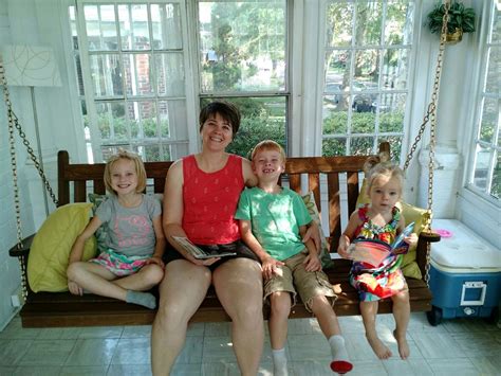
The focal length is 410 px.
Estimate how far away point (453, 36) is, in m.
2.859
